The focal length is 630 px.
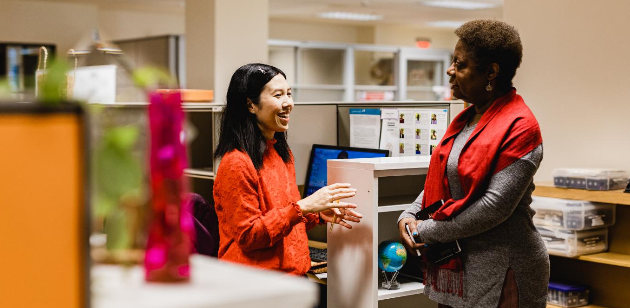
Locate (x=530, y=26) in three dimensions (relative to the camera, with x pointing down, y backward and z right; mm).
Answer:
(-729, -3637, 1231)

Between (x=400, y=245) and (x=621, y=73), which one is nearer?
(x=400, y=245)

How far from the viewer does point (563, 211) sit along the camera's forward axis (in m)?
3.00

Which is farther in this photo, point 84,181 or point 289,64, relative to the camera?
point 289,64

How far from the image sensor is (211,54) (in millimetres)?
4781

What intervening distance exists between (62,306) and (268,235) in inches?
47.2

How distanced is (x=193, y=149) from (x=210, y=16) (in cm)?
192

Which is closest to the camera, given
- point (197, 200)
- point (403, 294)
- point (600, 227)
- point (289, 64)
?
point (403, 294)

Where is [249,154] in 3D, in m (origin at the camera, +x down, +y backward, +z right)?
(0.00, -1.88, -0.19)

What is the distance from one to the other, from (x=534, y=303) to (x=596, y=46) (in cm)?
217

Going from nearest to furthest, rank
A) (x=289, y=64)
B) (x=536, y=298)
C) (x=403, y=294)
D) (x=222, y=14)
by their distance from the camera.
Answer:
(x=536, y=298), (x=403, y=294), (x=222, y=14), (x=289, y=64)

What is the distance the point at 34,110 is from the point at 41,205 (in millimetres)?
85

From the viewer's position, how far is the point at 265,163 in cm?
193

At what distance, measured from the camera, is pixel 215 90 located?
15.6 ft

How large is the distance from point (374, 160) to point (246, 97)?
457 mm

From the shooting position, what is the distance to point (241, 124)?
1955 millimetres

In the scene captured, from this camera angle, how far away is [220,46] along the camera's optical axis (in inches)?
188

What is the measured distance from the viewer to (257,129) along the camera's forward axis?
1.98m

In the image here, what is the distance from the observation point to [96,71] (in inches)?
113

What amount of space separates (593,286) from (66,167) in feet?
10.3

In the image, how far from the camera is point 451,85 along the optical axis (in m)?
1.74

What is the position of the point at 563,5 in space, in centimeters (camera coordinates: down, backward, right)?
(-81, -347, 136)

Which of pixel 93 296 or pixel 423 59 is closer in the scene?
pixel 93 296
